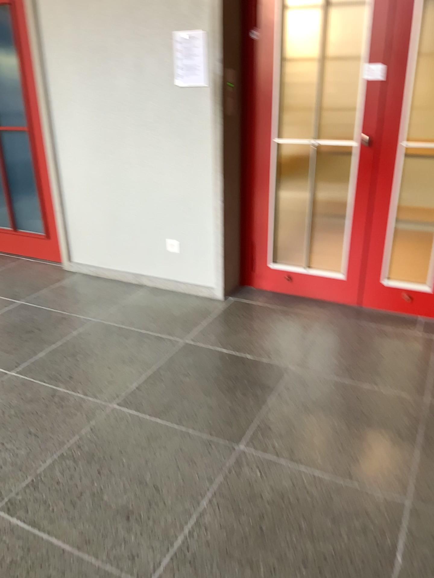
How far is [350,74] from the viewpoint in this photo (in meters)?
2.85

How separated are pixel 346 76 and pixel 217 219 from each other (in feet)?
3.84

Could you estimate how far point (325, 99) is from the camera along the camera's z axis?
9.69ft

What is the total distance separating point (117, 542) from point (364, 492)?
0.92m

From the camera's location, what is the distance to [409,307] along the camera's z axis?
312 cm

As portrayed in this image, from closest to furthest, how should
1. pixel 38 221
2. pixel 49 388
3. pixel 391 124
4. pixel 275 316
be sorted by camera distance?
pixel 49 388, pixel 391 124, pixel 275 316, pixel 38 221

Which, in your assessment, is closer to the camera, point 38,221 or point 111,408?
point 111,408

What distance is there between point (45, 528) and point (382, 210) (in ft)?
8.08

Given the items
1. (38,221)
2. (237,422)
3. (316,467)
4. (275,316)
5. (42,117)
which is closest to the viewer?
(316,467)

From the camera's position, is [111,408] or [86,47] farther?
[86,47]

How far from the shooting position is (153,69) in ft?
10.2

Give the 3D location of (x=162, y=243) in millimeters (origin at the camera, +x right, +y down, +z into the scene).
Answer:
(-407, -321, 3561)

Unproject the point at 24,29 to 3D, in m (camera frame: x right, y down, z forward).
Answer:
(-1.37, -1.84, 3.43)

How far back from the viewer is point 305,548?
5.26ft

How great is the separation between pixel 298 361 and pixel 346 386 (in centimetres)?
32

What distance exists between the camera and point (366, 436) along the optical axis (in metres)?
2.11

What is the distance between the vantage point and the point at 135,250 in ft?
12.1

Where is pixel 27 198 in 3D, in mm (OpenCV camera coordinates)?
(-1671, -777, 4230)

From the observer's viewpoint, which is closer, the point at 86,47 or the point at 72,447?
the point at 72,447

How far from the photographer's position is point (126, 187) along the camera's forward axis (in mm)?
3527

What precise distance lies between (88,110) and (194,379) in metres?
2.12

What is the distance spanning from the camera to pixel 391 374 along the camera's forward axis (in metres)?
2.56

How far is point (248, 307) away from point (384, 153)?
130 centimetres
